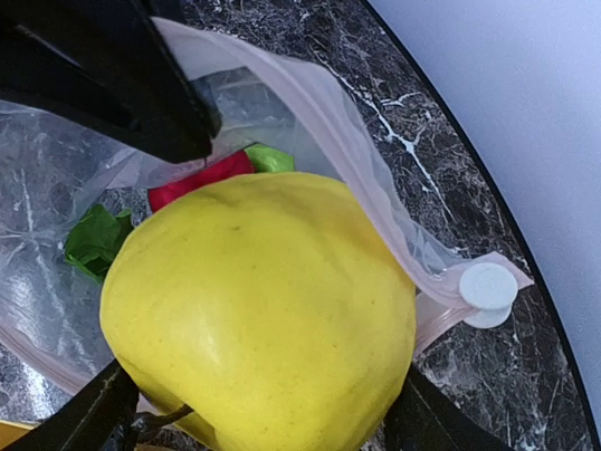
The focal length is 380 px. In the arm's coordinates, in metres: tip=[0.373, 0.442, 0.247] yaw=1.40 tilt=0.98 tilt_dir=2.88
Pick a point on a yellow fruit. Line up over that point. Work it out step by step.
Yellow fruit: pixel (259, 300)
Going straight down, the gripper lands at: (261, 377)
Error right in the picture ≈ -0.006 m
Error up in the picture ≈ 0.012 m
Picture right, in the arm's axes = (cos(yaw), sin(yaw)) = (cos(1.40), sin(1.40)) = (0.170, 0.985)
Picture up, in the arm's axes = (-sin(yaw), cos(yaw)) = (-0.985, 0.170)
Move = error right * picture right + error up * picture up = -0.006 * (0.170, 0.985) + 0.012 * (-0.985, 0.170) = (-0.013, -0.004) m
Goal = tip + move = (0.373, 0.442) + (-0.013, -0.004) = (0.360, 0.438) m
Distance to move = sqrt((-0.013)^2 + (-0.004)^2) = 0.014 m
Lined up before the move (within 0.02 m)? 0.014 < 0.02, so yes
